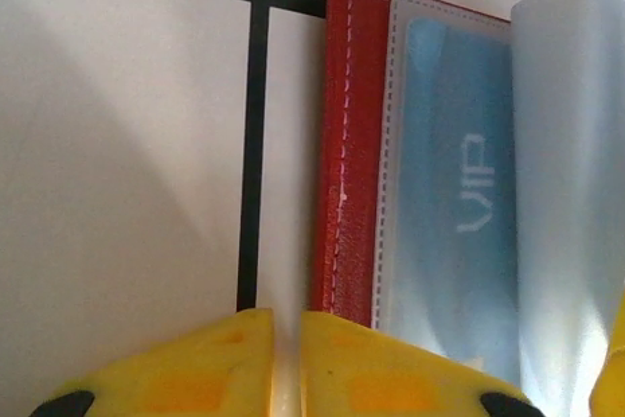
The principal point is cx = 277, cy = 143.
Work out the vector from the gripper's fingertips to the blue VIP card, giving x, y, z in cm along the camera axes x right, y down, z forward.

[3.7, -2.6, 1.8]

